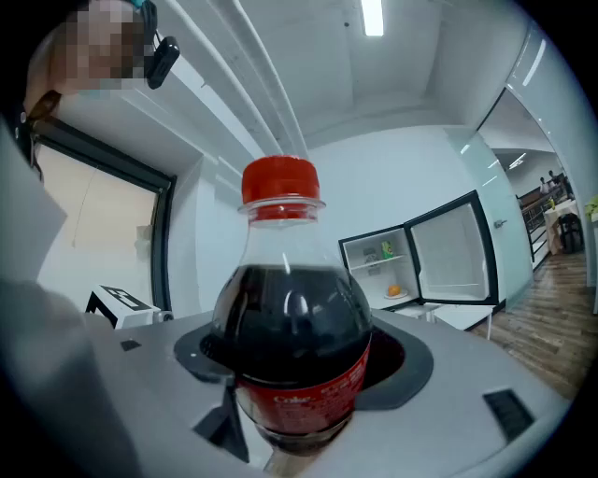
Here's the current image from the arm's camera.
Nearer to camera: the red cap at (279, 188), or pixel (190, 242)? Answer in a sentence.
Between the red cap at (279, 188) and pixel (190, 242), the one that comes first in depth is the red cap at (279, 188).

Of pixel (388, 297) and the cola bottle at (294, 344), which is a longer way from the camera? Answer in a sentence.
Of pixel (388, 297) and the cola bottle at (294, 344), the more remote from the camera is pixel (388, 297).

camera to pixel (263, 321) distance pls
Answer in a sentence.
From the viewpoint of this photo, pixel (263, 321) is 72 millimeters away.

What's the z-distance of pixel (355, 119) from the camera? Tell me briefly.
Along the camera's viewing axis, pixel (355, 119) is 1452 millimeters out.

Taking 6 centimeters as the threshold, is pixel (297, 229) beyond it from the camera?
yes

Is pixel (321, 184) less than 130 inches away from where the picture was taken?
yes

